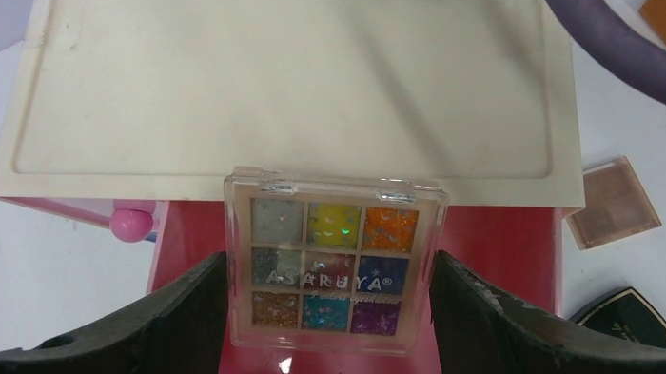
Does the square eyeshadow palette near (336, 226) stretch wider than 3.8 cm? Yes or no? yes
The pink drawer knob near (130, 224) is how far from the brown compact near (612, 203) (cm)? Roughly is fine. 38 cm
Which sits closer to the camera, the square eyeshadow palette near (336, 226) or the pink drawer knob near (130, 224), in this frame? the square eyeshadow palette
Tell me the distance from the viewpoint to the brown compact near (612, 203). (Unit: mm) 360 mm
